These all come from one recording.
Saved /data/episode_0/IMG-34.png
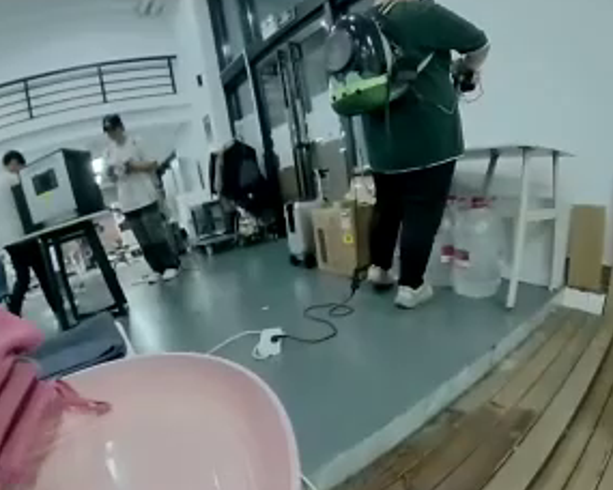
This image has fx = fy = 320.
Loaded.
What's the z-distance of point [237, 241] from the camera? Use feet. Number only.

15.8

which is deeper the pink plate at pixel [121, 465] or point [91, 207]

point [91, 207]

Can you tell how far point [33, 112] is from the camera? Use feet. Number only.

14.2

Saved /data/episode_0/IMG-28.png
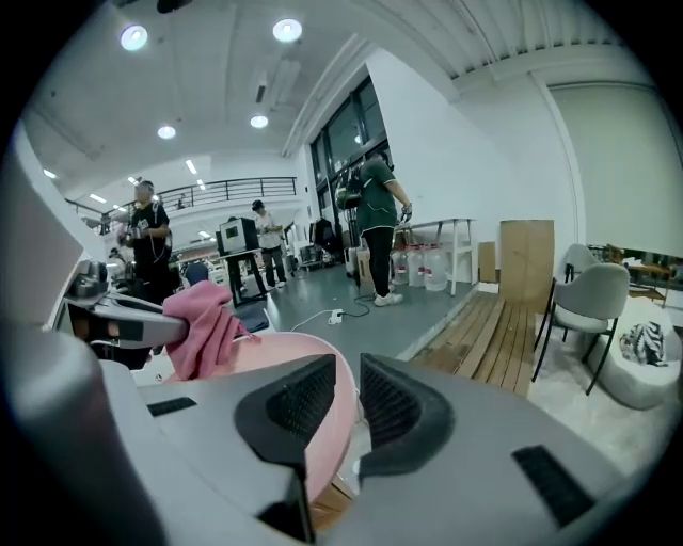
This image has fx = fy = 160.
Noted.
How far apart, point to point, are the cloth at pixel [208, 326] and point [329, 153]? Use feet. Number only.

18.4

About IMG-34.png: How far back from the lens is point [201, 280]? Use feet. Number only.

9.5

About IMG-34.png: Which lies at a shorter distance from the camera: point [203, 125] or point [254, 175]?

point [254, 175]

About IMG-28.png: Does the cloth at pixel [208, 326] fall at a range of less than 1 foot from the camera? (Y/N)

Y

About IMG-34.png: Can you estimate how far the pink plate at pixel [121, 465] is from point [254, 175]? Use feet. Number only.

15.1

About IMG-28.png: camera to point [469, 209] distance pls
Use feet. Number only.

5.5

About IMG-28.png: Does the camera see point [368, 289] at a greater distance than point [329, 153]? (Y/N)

N

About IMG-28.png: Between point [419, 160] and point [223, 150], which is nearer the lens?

point [419, 160]

